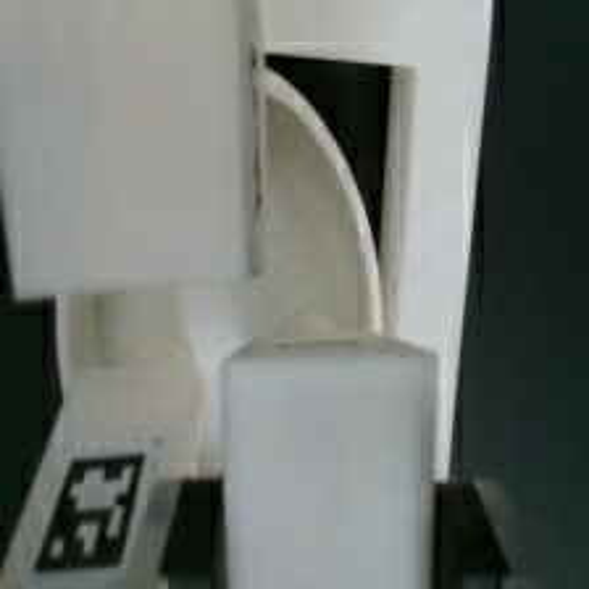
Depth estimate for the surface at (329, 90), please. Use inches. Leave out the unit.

5.7

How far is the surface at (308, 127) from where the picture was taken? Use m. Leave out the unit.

0.125

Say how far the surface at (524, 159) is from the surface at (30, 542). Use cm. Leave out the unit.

16.7

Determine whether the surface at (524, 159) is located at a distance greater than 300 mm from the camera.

no

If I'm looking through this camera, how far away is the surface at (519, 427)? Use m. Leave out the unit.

0.171

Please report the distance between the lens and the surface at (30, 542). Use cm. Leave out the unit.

9.9

